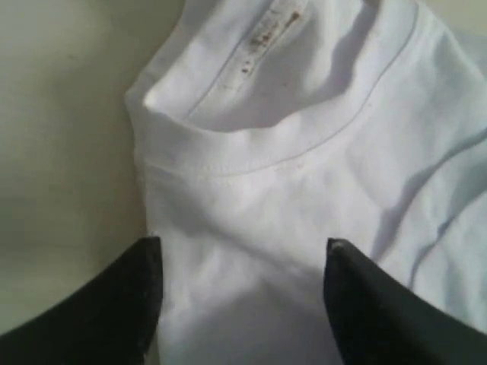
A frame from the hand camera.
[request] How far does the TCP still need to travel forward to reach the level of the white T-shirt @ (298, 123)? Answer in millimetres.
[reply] 54 millimetres
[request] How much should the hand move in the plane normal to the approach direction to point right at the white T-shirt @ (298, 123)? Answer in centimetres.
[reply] Right: 2.2 centimetres / up: 3.3 centimetres
